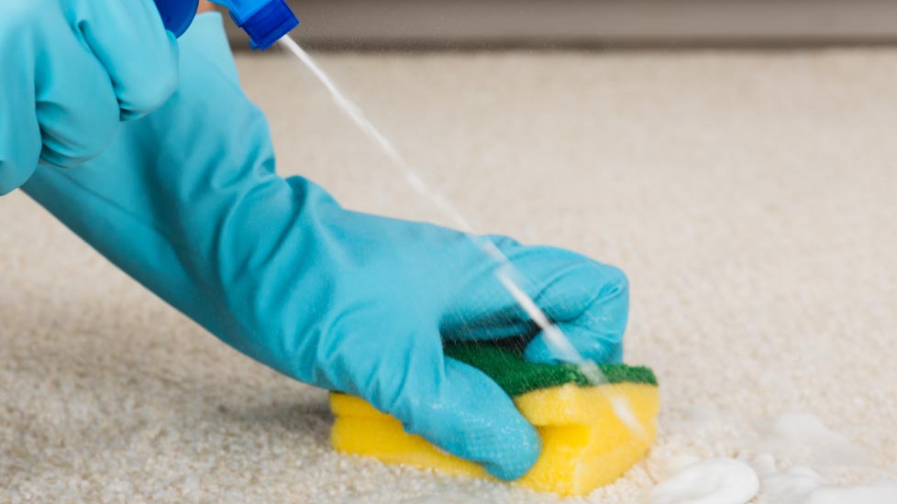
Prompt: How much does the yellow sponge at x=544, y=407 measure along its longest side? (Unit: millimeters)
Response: 105 millimeters.

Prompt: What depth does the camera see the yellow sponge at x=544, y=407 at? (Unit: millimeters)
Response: 574 millimeters.

